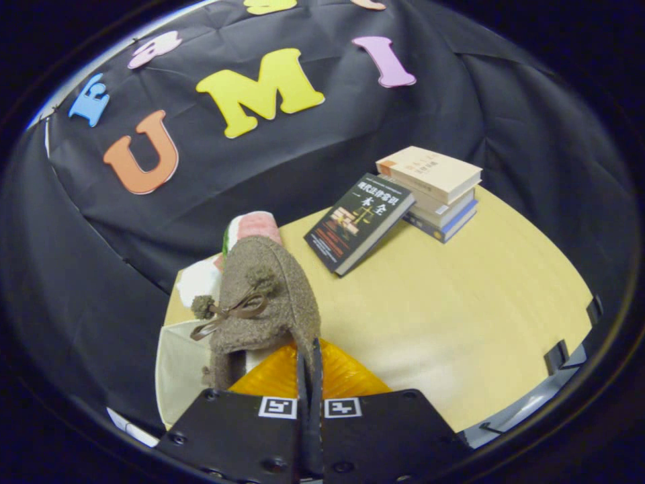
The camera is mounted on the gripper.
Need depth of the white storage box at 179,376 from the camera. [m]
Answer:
Approx. 0.261m
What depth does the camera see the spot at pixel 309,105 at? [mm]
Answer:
Approx. 560mm
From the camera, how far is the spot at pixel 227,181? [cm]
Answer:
Approx. 66.9cm
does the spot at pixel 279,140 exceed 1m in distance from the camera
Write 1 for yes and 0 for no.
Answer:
0
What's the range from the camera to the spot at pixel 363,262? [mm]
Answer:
Approx. 500mm
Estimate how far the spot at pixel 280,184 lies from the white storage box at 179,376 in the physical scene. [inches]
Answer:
Approx. 27.9in
